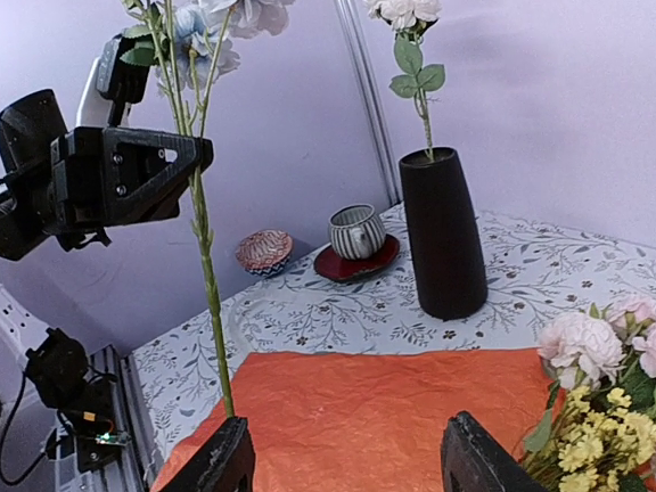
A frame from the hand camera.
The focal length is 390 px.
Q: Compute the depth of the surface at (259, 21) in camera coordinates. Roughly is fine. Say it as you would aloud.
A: twenty-one centimetres
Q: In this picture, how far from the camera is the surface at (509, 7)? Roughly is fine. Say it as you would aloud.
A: forty-nine centimetres
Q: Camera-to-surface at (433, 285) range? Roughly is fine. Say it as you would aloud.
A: forty-eight centimetres
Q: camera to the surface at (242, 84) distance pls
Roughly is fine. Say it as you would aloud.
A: seventy centimetres
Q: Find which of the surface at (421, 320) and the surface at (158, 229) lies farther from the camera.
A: the surface at (158, 229)
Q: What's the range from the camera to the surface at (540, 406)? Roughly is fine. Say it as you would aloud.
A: thirty-three centimetres
